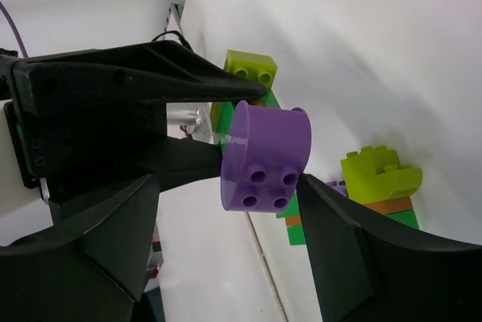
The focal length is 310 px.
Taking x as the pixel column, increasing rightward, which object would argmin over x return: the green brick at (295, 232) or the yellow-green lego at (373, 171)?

the green brick

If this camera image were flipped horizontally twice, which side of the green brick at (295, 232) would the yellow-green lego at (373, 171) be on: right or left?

right

